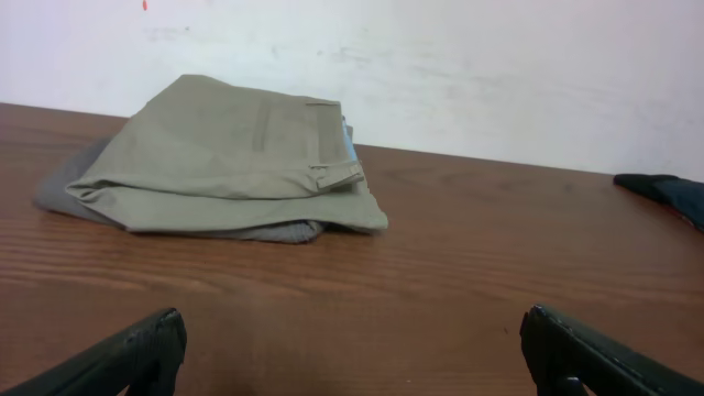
### Tell me the distance from the viewpoint to the cloth seen at (x=52, y=198). Answer in millimetres. Leave out the unit.
340

### Camera view: the cloth seen at (x=52, y=198) left or right of the gripper?
left

